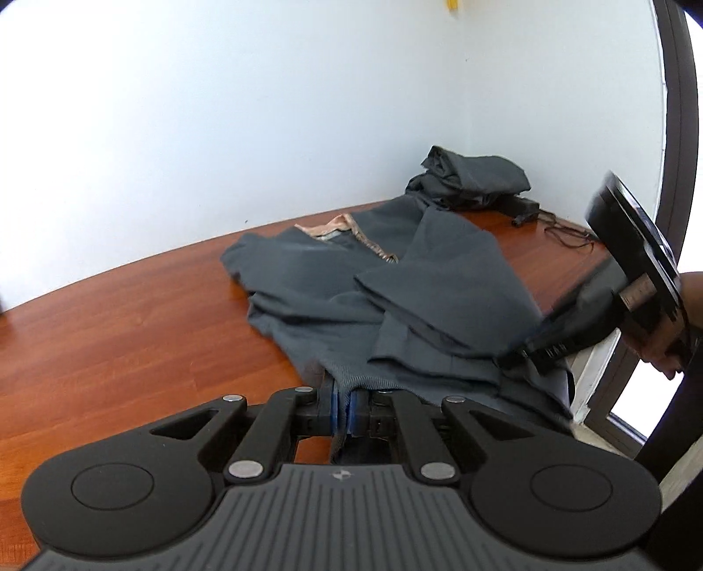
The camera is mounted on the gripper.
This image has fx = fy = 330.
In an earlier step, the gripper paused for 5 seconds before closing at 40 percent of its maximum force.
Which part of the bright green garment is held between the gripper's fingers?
The garment is dark grey, not green.
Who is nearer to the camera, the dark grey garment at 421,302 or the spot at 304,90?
The dark grey garment at 421,302.
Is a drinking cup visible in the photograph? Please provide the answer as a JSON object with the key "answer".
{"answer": "no"}
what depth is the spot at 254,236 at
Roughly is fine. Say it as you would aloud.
Fifty-seven centimetres.
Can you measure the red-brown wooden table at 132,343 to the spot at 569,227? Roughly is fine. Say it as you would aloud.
One hundred three centimetres.
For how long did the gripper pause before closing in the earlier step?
5 seconds
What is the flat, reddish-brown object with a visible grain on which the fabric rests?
It is a wooden table.
